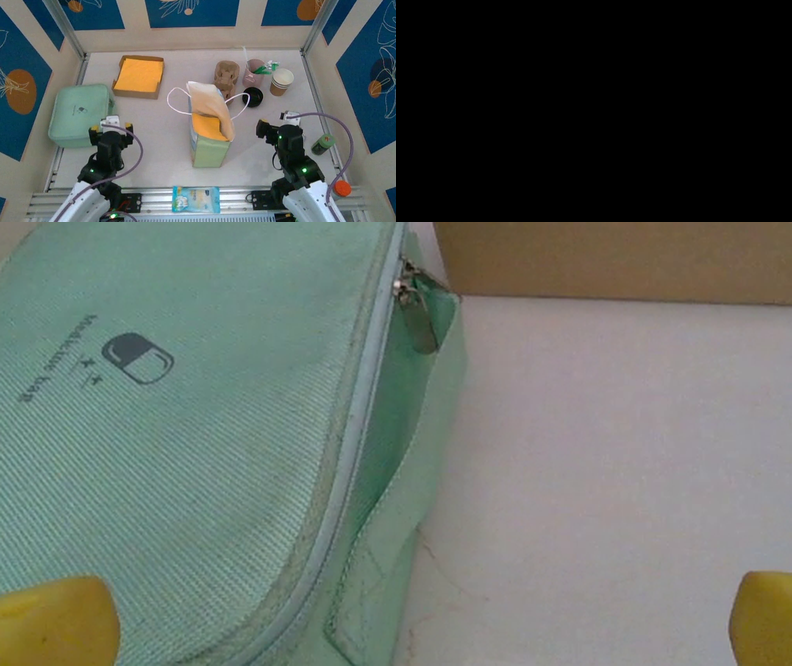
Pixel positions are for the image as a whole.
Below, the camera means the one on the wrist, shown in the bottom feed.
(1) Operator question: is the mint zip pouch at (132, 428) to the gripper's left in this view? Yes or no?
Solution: Yes.
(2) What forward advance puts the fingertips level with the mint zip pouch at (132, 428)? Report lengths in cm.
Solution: Approximately 11 cm.
